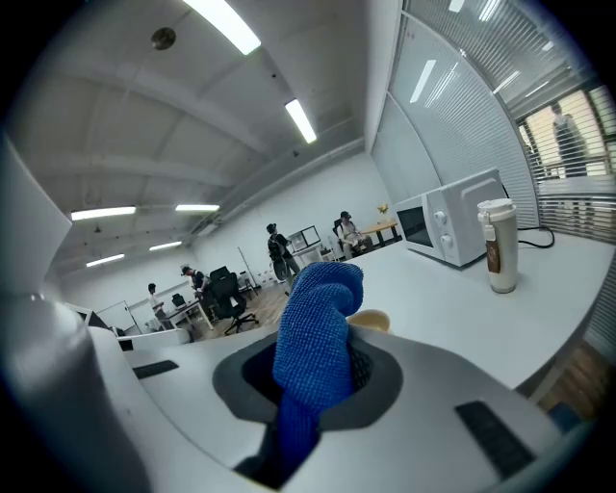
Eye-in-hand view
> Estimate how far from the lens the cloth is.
0.05 metres.
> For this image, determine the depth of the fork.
I can't answer that: there isn't a fork in the photo.
